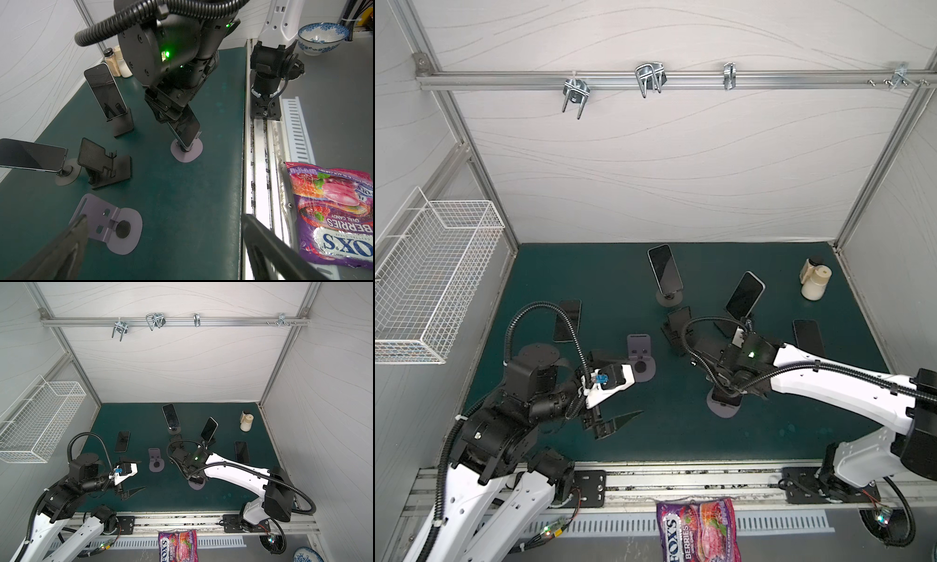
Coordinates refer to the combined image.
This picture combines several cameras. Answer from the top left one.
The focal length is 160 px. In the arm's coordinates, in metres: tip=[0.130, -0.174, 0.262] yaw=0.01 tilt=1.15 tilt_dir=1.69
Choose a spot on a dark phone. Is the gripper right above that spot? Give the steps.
Dark phone: pixel (186, 128)
Spot straight below the gripper: (195, 253)
Error right in the picture ≈ 0.012 m (as if seen from straight overhead; perspective puts the point's pixel left of the landing spot)
Error up in the picture ≈ 0.208 m
Picture right, in the arm's axes = (cos(yaw), sin(yaw)) = (cos(0.01), sin(0.01)) = (1.000, 0.010)
Picture up, in the arm's axes = (-sin(yaw), cos(yaw)) = (-0.010, 1.000)
Move = error right × picture right + error up × picture up = 0.012 × (1.000, 0.010) + 0.208 × (-0.010, 1.000) = (0.010, 0.208) m
Target = tip + move = (0.130, -0.174) + (0.010, 0.208) = (0.140, 0.034) m
Length of the move = √(0.010² + 0.208²) = 0.208 m
Lined up (within 0.02 m)? 0.208 ≥ 0.02, so no
